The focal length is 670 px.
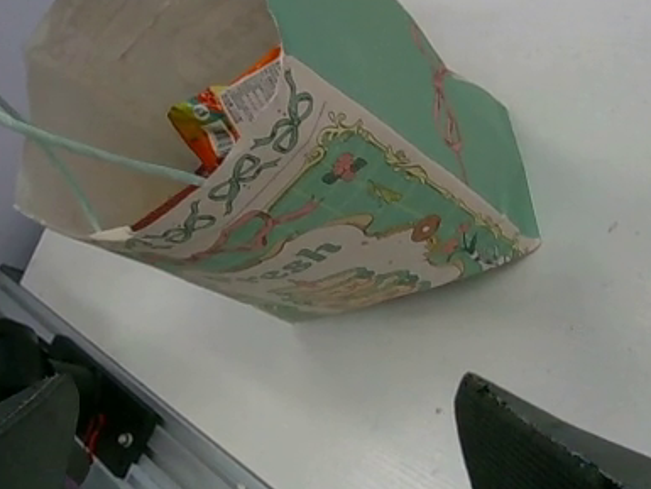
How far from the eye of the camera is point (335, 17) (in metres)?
0.295

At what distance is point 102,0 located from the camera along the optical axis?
372 millimetres

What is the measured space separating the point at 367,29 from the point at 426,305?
22.3 cm

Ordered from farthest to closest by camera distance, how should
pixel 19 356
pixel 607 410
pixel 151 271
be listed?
pixel 151 271
pixel 19 356
pixel 607 410

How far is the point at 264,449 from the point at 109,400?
0.193 m

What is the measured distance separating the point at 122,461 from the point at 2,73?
1.622ft

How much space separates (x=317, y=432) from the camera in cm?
49.7

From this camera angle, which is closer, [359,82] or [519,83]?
[359,82]

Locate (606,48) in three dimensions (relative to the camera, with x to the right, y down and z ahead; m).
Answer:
(0.188, -0.132, 0.474)

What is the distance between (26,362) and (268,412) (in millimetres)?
217

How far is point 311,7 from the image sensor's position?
280 mm

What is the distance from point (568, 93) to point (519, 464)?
1.361ft

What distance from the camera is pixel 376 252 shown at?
365mm

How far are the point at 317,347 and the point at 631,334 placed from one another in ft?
0.737

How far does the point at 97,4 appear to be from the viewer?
0.373m

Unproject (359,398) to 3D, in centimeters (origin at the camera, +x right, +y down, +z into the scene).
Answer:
(2.4, 11.3, 48.6)

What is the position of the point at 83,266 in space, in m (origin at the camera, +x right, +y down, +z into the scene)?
(-0.278, 0.025, 0.743)

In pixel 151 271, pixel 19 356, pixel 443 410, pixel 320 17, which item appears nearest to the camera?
pixel 320 17

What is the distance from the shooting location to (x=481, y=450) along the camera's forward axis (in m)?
0.130

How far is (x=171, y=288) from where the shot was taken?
64.4 centimetres

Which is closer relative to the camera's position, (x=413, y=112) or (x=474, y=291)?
(x=413, y=112)

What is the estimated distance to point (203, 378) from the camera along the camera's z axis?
58.0 cm

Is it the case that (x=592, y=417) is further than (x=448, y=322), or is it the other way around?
(x=448, y=322)
